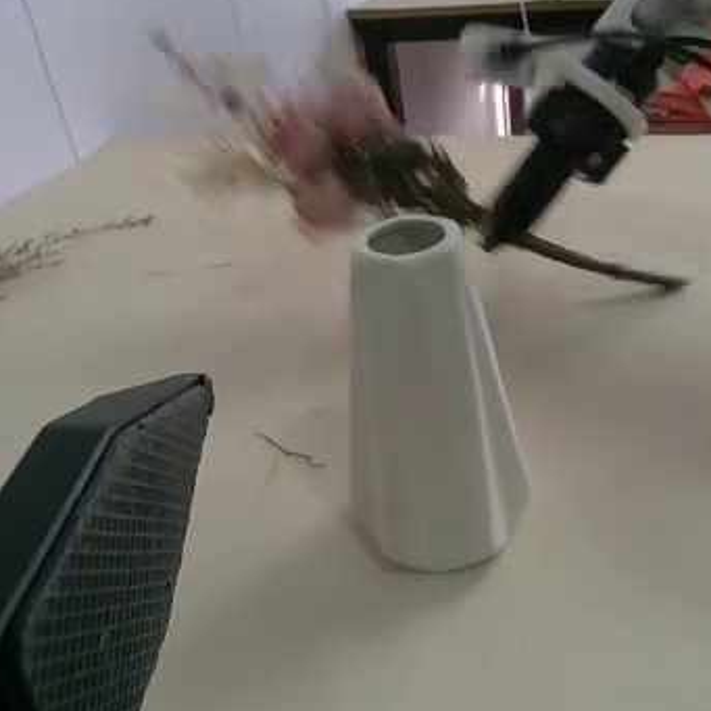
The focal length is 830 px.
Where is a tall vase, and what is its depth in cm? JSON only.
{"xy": [426, 395], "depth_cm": 30.4}
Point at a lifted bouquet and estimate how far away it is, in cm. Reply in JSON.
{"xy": [351, 144], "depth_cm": 40.5}
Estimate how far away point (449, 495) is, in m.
0.319
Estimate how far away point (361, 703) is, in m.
0.301
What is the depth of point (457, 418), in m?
0.309
